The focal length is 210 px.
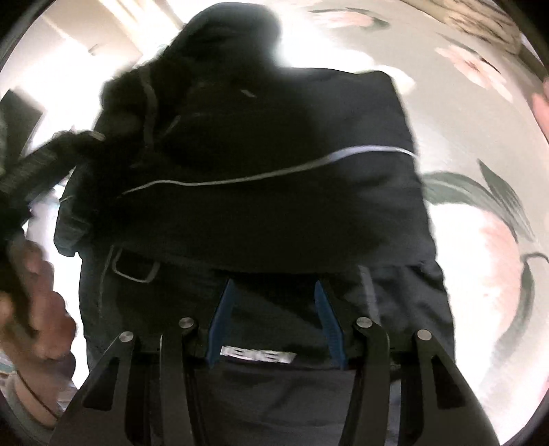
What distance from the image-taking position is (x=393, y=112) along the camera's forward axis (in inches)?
6.71

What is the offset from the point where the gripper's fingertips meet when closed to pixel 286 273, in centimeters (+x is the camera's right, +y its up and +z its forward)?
(1.1, -0.2, 4.3)

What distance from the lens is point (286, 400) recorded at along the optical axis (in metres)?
0.14

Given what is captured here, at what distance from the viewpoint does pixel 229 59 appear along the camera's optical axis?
270mm

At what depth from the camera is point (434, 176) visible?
17.1cm

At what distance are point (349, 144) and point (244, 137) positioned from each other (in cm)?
11.1

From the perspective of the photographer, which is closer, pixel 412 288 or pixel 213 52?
pixel 412 288

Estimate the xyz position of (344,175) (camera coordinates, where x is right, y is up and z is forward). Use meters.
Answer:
(0.064, 0.046, 0.172)

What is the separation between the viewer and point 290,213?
18.0cm

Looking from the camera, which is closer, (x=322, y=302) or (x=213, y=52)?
(x=322, y=302)

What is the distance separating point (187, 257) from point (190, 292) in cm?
3.6

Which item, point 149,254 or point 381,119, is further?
point 149,254

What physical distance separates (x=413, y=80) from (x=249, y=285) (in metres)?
0.37

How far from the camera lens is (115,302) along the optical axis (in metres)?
0.22

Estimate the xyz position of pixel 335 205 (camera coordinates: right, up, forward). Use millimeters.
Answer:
(53, 18, 169)

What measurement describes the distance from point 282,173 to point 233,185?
52mm

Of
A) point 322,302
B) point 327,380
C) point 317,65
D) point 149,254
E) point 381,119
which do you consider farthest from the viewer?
point 317,65

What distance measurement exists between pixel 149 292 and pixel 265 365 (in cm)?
15.4

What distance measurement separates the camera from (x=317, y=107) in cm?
19.9

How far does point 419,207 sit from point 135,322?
339 millimetres

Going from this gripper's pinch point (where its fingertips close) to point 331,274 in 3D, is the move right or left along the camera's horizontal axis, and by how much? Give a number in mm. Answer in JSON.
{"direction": "right", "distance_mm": 46}

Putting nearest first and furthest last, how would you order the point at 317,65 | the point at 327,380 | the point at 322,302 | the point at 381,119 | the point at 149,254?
the point at 322,302
the point at 327,380
the point at 381,119
the point at 149,254
the point at 317,65

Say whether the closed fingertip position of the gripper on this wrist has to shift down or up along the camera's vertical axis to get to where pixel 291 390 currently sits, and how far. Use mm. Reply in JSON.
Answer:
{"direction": "down", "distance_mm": 107}

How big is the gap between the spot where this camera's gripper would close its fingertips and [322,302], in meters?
0.04

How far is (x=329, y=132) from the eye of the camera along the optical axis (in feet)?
0.61

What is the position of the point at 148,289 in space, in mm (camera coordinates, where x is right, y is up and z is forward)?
(-148, -75, 209)

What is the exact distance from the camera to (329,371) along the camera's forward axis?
0.14 m
